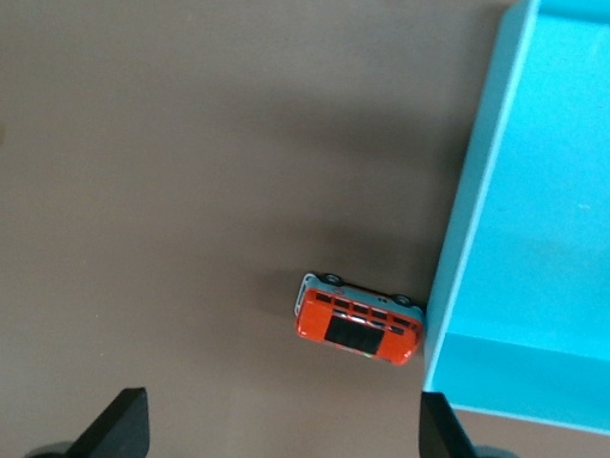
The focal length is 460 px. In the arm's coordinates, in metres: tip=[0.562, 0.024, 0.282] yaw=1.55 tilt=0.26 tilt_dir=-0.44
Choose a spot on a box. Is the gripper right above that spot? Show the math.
Box: pixel (563, 305)
Where the gripper would land: (336, 194)
Offset right in the picture: about 0.220 m
Offset up in the picture: about -0.106 m
Picture right, in the arm's axes = (cos(yaw), sin(yaw)) = (cos(1.55), sin(1.55)) = (0.021, 1.000)
Picture up, in the arm's axes = (-sin(yaw), cos(yaw)) = (-1.000, 0.021)
Move = offset right * picture right + offset up * picture up = 0.220 * (0.021, 1.000) + (-0.106) * (-1.000, 0.021) = (0.111, 0.218) m
Target = tip + move = (0.562, 0.024) + (0.111, 0.218) = (0.673, 0.242) m
Length of the move = sqrt(0.111^2 + 0.218^2) = 0.245 m
Lined up (within 0.02 m)? 0.245 >= 0.02, so no
